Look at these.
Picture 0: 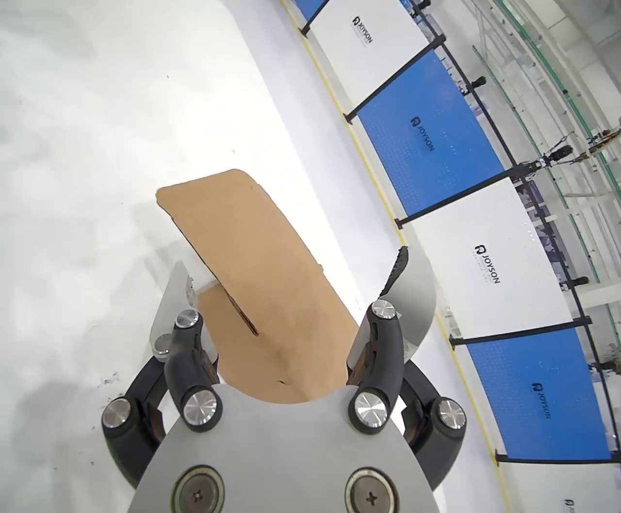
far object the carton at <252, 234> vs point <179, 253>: point <179, 253>
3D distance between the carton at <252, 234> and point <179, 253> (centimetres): 8.7
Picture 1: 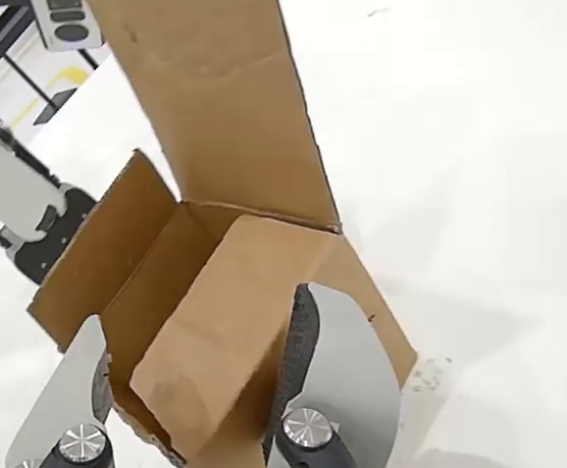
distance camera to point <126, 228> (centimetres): 18.8
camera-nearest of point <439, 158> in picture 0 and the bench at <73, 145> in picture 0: bench at <73, 145> in picture 0
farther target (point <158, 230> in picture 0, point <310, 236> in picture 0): point <310, 236> in picture 0
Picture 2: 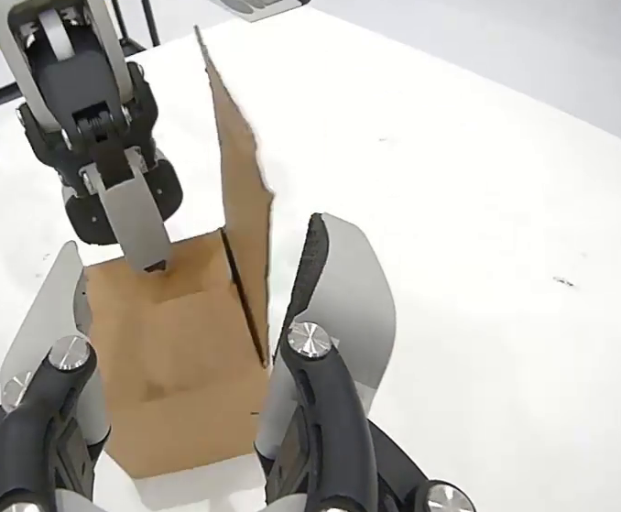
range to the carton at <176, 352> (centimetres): 16.4
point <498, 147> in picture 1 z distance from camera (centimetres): 24.6
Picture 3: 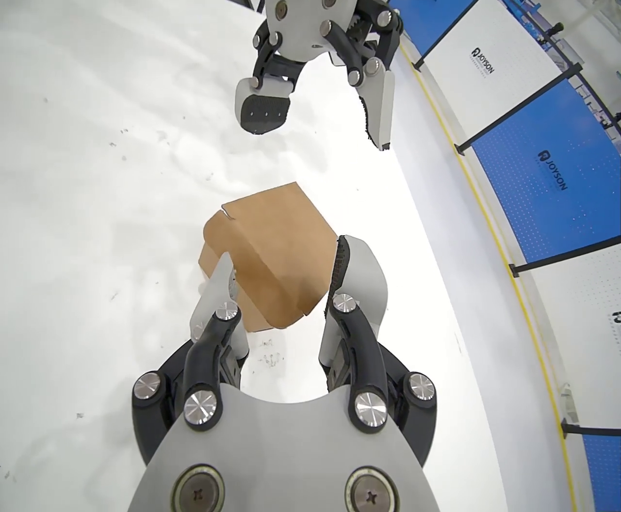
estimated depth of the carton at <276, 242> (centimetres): 13.8
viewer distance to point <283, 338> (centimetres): 22.4
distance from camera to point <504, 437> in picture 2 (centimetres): 23.5
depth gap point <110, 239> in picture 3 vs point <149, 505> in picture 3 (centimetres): 14.5
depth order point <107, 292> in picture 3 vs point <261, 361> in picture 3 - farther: point <261, 361> in picture 3
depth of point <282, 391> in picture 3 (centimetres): 20.7
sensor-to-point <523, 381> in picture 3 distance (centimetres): 158.0
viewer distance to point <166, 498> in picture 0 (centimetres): 4.4
